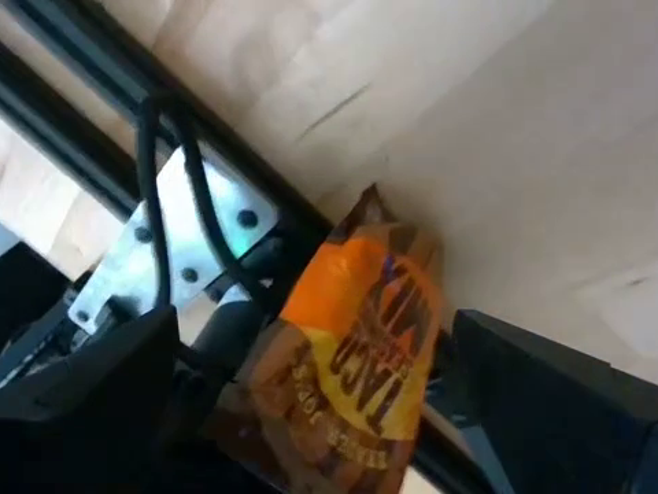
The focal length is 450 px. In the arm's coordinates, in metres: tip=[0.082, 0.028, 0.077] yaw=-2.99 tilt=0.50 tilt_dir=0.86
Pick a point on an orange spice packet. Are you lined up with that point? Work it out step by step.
Orange spice packet: pixel (350, 349)
Where the gripper would land: (379, 165)
Error right in the picture ≈ 0.009 m (measured parallel to the ground, though from here the point appears left of the landing spot)
Error up in the picture ≈ -0.028 m
Picture right, in the arm's axes = (cos(yaw), sin(yaw)) = (cos(-2.99), sin(-2.99)) = (-0.989, -0.151)
Picture up, in the arm's axes = (-sin(yaw), cos(yaw)) = (0.151, -0.989)
Move = error right × picture right + error up × picture up = 0.009 × (-0.989, -0.151) + (-0.028) × (0.151, -0.989) = (-0.013, 0.026) m
New position = tip + move = (0.082, 0.028) + (-0.013, 0.026) = (0.069, 0.054) m
Distance to move = √((-0.013)² + 0.026²) = 0.029 m
Lined up (within 0.02 m)? 0.029 ≥ 0.02, so no
